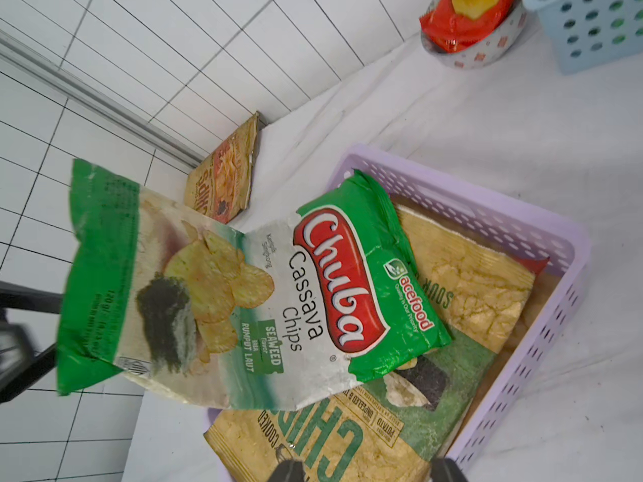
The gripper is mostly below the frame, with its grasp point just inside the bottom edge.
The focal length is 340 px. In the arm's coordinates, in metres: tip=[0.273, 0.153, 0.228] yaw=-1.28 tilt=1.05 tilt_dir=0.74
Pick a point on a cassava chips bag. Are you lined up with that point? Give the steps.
Cassava chips bag: pixel (261, 305)
Spot straight below the gripper: (541, 462)
Offset right in the image ≈ -0.167 m
Offset up in the image ≈ 0.108 m
Image right, in the arm's axes = (cos(yaw), sin(yaw)) = (cos(-1.28), sin(-1.28)) = (0.287, -0.958)
Image up, in the arm's axes = (-sin(yaw), cos(yaw)) = (0.958, 0.287)
Move = offset right × image right + offset up × image up = -0.167 × (0.287, -0.958) + 0.108 × (0.958, 0.287) = (0.056, 0.191) m
Goal = tip + move = (0.273, 0.153) + (0.056, 0.191) = (0.329, 0.344) m
Length of the move = √(0.056² + 0.191²) = 0.199 m
Lined up (within 0.02 m)? 0.199 ≥ 0.02, so no
